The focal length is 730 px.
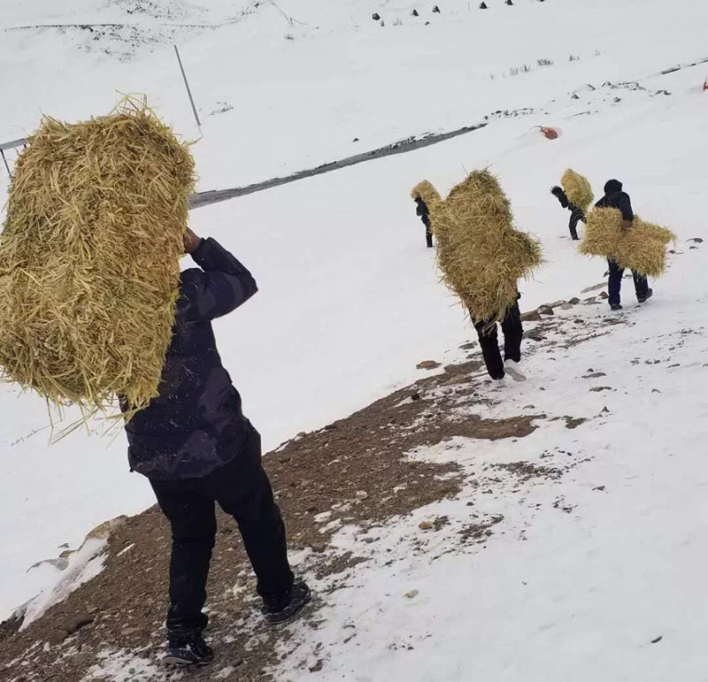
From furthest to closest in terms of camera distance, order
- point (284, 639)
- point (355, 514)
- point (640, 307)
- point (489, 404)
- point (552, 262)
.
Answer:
point (552, 262)
point (640, 307)
point (489, 404)
point (355, 514)
point (284, 639)

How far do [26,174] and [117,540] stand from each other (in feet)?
13.1

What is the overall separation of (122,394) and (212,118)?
34.6m

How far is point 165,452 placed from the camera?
3.60 m

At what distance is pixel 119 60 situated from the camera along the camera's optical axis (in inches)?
1793

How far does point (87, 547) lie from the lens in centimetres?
677

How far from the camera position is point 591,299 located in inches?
428

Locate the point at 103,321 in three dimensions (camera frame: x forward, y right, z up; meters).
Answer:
(3.39, -1.17, 0.09)

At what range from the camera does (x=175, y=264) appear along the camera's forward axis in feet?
12.1

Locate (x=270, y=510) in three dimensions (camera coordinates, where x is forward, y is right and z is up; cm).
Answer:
(395, -45, -92)

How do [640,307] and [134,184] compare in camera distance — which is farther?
[640,307]

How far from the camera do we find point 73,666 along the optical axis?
4.21 metres

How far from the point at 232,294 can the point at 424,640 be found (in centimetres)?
195

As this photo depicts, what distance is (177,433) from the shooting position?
360 cm

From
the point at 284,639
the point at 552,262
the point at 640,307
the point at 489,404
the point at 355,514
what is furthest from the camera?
the point at 552,262

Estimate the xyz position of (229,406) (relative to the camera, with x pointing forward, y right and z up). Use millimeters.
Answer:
(3730, -636, -335)

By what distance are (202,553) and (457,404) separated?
402 centimetres

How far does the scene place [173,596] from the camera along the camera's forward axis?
3801 millimetres

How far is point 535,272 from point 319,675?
37.1 ft

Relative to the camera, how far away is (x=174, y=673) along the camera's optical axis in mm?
3854

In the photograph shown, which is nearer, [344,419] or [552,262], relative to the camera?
[344,419]

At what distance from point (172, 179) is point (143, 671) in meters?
2.65
